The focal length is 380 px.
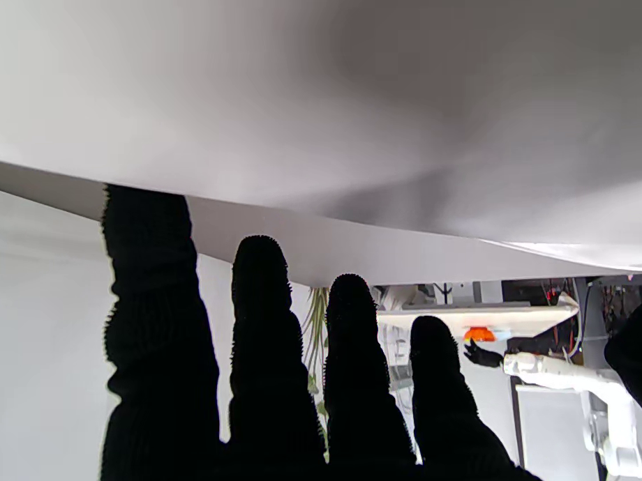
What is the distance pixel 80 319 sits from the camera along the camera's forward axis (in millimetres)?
450

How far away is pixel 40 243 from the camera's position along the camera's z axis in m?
0.42

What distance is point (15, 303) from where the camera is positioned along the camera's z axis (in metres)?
0.39

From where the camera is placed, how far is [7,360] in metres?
0.38

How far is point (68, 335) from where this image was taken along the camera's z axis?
1.422 feet

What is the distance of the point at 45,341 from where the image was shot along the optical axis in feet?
1.35

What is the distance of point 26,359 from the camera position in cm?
39.2

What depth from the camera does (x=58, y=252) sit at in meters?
0.44

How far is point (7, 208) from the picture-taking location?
0.39 metres
